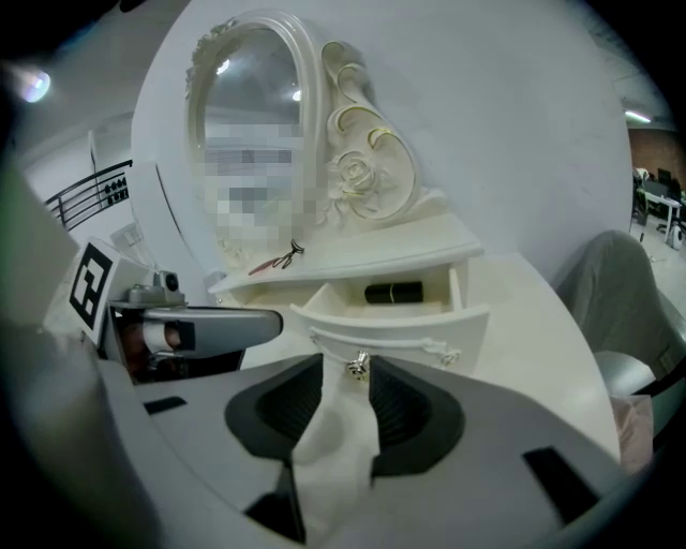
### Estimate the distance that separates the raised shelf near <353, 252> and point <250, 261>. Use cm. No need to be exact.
42

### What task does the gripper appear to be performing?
The gripper appears to be opening or closing a small drawer of a white dressing table by its knob.

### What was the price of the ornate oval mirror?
The photo cannot show its price.

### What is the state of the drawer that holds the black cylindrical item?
It is open.

